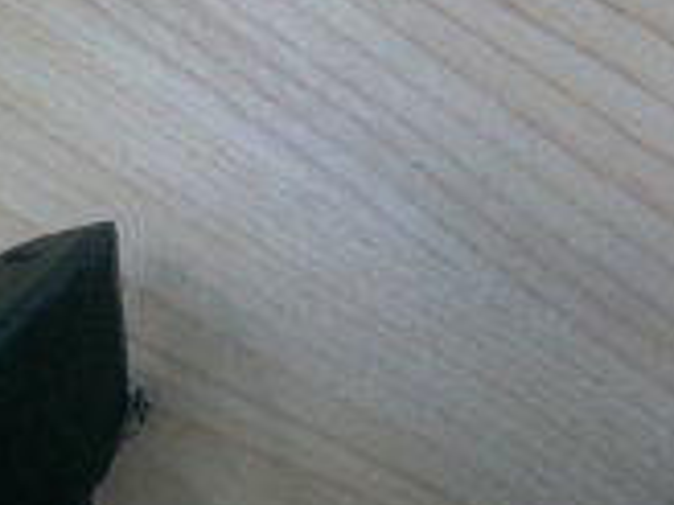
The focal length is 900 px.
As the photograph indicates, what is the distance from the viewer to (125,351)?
105 millimetres

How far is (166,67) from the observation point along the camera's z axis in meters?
0.127

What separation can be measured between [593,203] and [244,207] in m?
0.045

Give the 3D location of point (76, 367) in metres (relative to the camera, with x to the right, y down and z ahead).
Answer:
(-0.023, 0.010, 0.082)

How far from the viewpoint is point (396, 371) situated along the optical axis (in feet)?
0.350

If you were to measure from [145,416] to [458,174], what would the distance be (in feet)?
0.162

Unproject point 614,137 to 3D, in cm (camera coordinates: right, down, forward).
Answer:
(3.7, -1.5, 11.7)

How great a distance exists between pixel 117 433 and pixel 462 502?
40mm

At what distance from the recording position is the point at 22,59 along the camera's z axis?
5.08 inches

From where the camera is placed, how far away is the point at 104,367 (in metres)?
0.088

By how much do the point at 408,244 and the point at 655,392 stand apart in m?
0.035

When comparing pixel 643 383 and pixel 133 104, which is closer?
pixel 643 383

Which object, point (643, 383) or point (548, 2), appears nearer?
point (643, 383)

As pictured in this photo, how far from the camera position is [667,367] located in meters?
0.104

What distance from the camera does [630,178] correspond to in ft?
0.377

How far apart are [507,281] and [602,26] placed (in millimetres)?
42

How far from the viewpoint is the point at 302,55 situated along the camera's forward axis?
12.6cm

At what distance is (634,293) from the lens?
10.8cm

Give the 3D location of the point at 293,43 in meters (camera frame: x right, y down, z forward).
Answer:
(-0.006, -0.030, 0.127)

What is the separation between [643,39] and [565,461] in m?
0.062

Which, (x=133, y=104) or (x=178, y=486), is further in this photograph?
(x=133, y=104)
